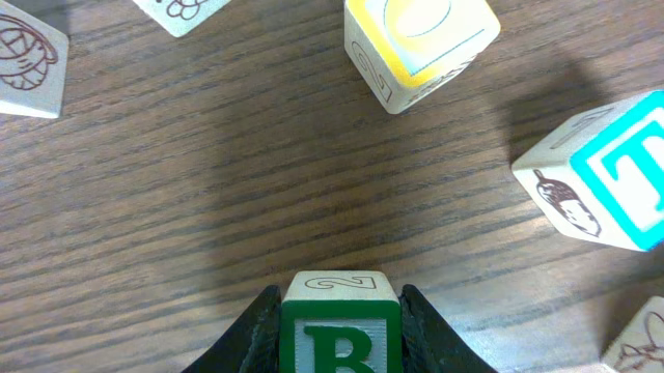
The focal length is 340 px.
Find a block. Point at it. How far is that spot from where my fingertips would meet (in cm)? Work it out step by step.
Where the fingertips would meet: pixel (331, 306), depth ≈ 9.5 cm
Block: pixel (588, 172), depth ≈ 8.3 cm
Forward = object depth − fingertip depth = 8.3 − 9.5 = -1.2 cm
Right of the fingertips ≈ 6.4 cm
Down from the fingertips ≈ -3.7 cm
Straight-line distance = √(forward² + right² + down²) = √((-1.2)² + 6.4² + (-3.7)²) = 7.5 cm
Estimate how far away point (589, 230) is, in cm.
9.5
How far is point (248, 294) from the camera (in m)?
0.12
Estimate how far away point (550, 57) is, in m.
0.11
